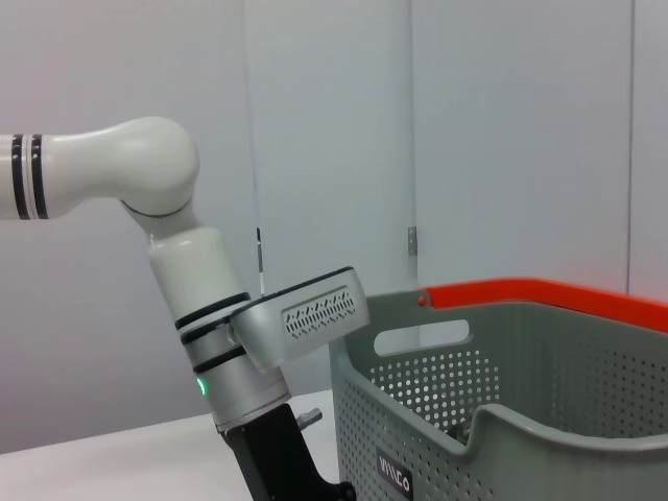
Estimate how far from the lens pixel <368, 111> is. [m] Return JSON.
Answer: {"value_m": 0.940}
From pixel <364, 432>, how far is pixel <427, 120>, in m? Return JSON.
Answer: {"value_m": 0.530}
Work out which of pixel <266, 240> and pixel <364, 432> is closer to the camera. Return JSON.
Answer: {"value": "pixel <364, 432>"}
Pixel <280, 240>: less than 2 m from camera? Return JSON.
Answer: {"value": true}
